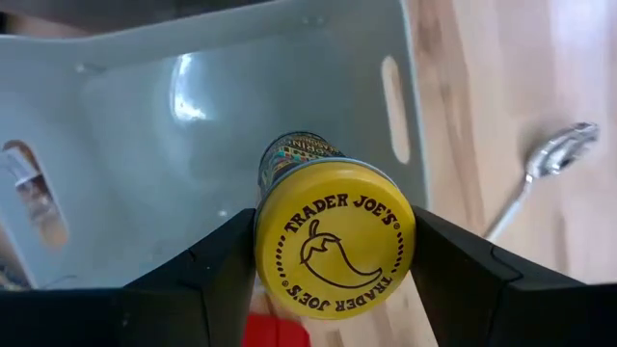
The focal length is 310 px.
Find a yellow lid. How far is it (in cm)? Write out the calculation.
Pixel: (335, 231)
Endpoints: (256, 240), (414, 240)
Size in pixels = 414 - 256 = 158 px
Real size ≈ 4.6 cm
Distance from the camera = focal length × real size / size in pixels = 310 × 4.6 / 158 = 9.0 cm
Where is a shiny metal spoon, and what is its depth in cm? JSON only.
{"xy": [566, 147], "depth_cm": 25.7}
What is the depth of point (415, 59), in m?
0.23
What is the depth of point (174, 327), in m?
0.05
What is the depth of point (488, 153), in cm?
24.9
